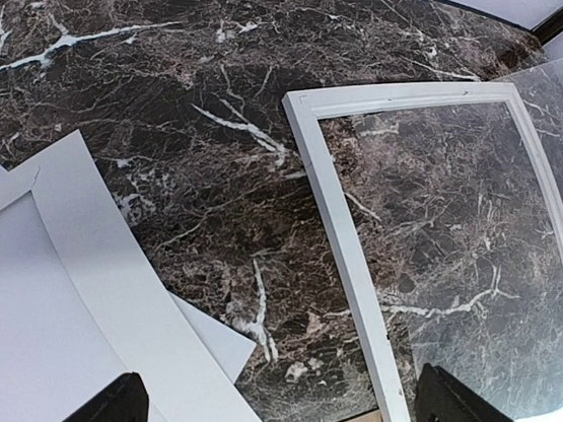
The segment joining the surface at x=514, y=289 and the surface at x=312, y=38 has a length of 12.8 inches.
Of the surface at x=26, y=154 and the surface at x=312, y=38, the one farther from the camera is the surface at x=312, y=38.
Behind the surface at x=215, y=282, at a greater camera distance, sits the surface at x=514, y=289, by 3.2 inches.
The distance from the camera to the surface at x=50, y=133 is 8.3 inches.
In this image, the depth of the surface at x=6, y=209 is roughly 7.4 inches.
